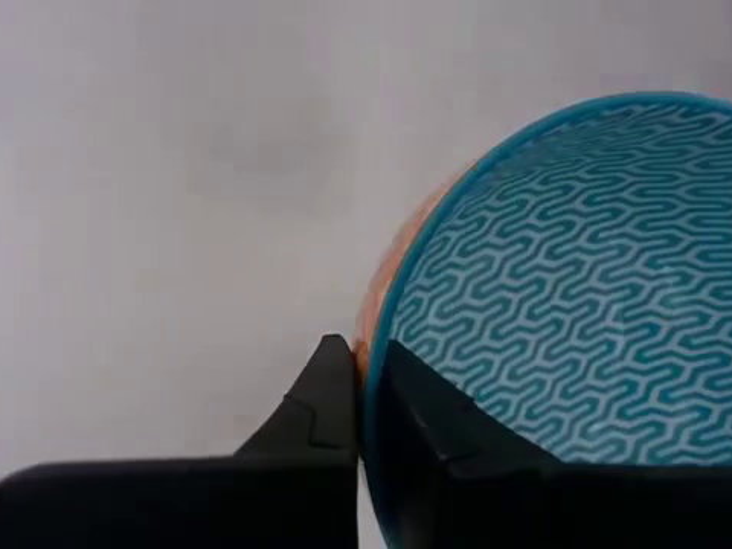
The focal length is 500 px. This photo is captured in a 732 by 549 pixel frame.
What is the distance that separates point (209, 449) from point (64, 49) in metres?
0.296

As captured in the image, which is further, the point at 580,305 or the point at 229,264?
the point at 229,264

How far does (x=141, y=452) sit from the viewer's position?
281 mm

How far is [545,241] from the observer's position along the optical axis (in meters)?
0.134

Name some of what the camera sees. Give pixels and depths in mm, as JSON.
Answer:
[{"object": "blue bowl", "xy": [606, 290], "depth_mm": 141}]

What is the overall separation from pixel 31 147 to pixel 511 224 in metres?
0.335

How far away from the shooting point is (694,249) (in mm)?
141

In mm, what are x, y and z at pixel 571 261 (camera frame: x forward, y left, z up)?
(137, -55, 3)

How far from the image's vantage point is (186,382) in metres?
0.292

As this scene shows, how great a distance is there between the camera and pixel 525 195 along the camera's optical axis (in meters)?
0.129

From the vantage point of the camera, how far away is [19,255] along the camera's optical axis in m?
0.304

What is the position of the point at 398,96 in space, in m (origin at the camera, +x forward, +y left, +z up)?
(0.341, -0.022, 0.122)

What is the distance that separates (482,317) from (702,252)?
6.5 cm

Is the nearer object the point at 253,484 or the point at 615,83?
the point at 253,484

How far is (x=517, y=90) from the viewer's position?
346 millimetres

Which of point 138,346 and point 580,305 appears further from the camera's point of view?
point 138,346

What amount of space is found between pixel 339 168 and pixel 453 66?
0.363 feet

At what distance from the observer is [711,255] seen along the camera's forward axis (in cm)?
14.2
